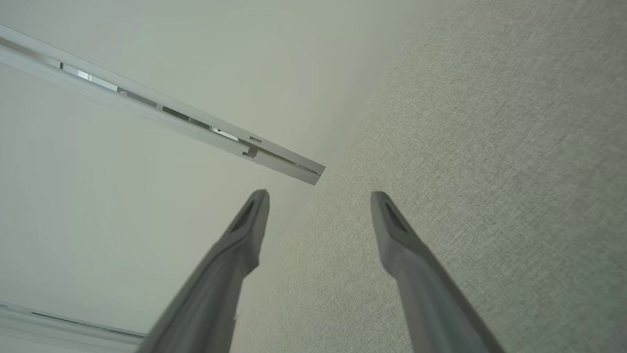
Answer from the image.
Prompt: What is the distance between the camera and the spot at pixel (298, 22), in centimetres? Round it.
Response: ~62 centimetres.

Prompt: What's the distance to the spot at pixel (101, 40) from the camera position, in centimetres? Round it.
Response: ~59 centimetres.

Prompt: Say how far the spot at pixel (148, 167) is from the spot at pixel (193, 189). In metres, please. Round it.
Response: ~0.14 metres.

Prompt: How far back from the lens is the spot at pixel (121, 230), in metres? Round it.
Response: ~0.84 metres.

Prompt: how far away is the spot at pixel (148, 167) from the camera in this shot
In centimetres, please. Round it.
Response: ~75 centimetres.

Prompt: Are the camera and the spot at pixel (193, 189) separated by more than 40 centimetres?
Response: Yes.

